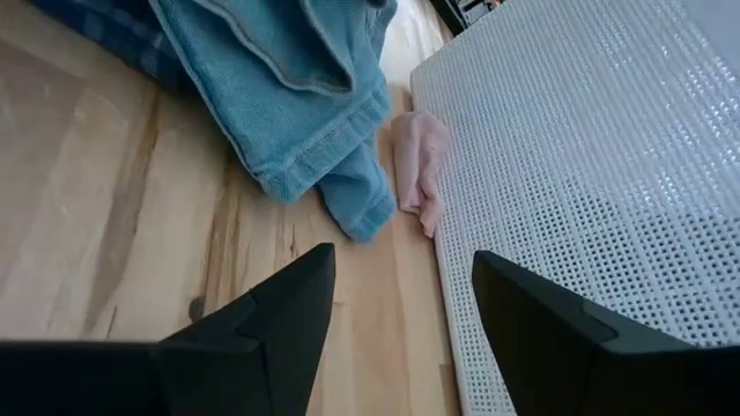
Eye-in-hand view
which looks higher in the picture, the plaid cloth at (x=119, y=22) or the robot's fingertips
The plaid cloth at (x=119, y=22).
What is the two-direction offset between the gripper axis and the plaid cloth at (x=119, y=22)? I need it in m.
Left by 0.099 metres, up by 0.072 metres.
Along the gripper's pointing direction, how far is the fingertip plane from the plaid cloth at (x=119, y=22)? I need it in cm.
5.1 centimetres.
